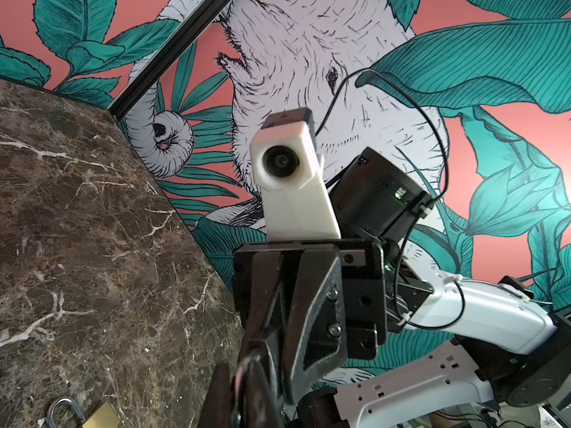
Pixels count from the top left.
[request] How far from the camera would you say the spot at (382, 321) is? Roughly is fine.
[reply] 19 centimeters
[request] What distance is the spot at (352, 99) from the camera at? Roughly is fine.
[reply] 69 centimeters
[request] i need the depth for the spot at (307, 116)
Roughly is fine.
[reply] 17 centimeters
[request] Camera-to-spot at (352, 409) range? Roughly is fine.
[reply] 43 centimeters
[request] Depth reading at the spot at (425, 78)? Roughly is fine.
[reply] 67 centimeters
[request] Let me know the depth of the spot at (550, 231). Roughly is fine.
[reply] 70 centimeters
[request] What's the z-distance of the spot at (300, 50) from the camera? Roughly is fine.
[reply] 69 centimeters
